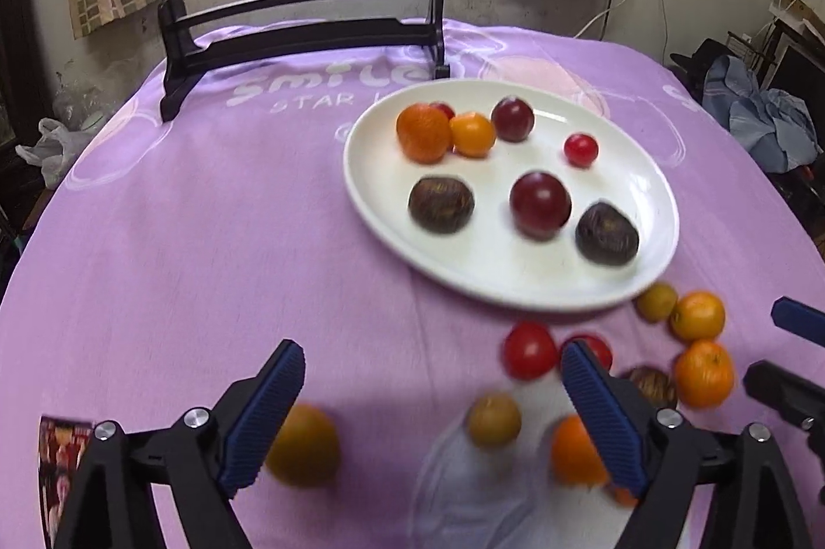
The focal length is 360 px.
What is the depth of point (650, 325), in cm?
20.2
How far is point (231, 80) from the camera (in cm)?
37.8
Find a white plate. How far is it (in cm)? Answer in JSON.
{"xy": [488, 261], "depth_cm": 21.6}
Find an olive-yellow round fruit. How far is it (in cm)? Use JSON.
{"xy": [303, 456], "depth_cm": 12.3}
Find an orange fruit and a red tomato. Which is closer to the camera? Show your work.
Orange fruit: at (423, 130), depth ≈ 24.8 cm
Red tomato: at (530, 351), depth ≈ 16.6 cm
Comparison: 16.6 < 24.8
Closer: red tomato
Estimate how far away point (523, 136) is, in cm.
29.7
